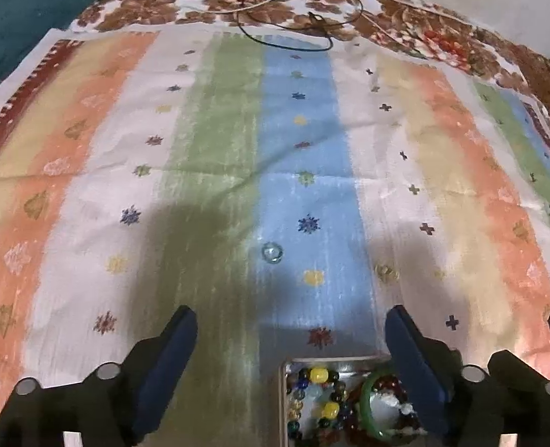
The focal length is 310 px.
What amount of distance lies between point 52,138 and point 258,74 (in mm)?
329

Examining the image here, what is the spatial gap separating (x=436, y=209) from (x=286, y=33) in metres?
0.477

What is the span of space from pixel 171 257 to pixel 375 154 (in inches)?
10.92

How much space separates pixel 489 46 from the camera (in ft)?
2.249

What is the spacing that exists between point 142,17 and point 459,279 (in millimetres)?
780

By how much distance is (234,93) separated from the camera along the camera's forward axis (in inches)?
16.81

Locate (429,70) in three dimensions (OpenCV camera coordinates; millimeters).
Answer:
(342, -349, 582)

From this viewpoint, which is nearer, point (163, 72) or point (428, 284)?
point (428, 284)

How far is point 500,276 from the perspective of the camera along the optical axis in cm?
30.9

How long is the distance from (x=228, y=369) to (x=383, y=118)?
399 mm

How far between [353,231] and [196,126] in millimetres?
234

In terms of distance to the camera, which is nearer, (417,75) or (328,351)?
(328,351)

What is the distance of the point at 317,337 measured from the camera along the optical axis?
0.255 meters

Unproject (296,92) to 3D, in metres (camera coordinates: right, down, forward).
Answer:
(0.031, -0.200, 0.447)

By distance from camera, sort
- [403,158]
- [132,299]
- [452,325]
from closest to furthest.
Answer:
1. [132,299]
2. [452,325]
3. [403,158]

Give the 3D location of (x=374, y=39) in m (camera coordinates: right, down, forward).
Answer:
(0.225, -0.432, 0.614)

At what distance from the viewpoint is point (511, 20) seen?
66.3 cm

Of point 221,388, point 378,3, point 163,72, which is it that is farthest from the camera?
point 378,3

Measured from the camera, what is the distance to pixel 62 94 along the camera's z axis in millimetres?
400

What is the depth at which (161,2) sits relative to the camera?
58.9 centimetres

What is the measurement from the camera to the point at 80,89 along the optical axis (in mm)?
409

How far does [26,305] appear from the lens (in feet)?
0.729

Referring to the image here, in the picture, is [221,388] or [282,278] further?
[282,278]
